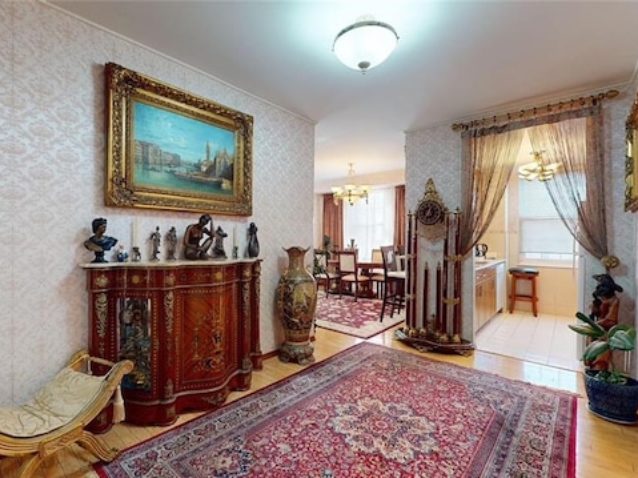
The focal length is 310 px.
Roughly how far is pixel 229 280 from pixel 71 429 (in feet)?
4.33

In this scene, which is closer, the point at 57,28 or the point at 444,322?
the point at 57,28

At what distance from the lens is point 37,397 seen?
1.76 meters

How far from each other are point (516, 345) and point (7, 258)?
499 centimetres

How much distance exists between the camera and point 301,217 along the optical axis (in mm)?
3854

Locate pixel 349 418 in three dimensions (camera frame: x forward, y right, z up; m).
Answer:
(2.25, 0.20, -1.28)

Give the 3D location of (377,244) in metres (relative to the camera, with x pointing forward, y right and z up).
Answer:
(8.09, 1.42, -0.13)

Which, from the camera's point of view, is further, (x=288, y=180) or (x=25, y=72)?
(x=288, y=180)

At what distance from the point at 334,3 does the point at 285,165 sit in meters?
1.85

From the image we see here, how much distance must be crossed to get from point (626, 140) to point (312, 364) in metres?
3.40

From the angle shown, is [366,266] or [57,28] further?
[366,266]

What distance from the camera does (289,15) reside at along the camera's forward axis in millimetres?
2023

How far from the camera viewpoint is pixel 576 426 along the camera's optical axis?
7.71 ft

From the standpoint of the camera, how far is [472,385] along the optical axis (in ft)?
9.39

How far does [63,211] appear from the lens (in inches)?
75.5

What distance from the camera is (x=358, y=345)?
12.5 ft

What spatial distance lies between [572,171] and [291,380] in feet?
11.1

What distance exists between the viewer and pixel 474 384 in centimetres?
289

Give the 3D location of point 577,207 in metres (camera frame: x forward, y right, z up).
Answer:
(3.29, 2.48, 0.31)

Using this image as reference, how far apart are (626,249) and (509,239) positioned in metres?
3.30

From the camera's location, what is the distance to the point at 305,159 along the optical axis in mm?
3901

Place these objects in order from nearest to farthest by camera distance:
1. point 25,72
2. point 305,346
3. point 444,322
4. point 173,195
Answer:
point 25,72 → point 173,195 → point 305,346 → point 444,322

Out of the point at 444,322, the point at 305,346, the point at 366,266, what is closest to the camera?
the point at 305,346
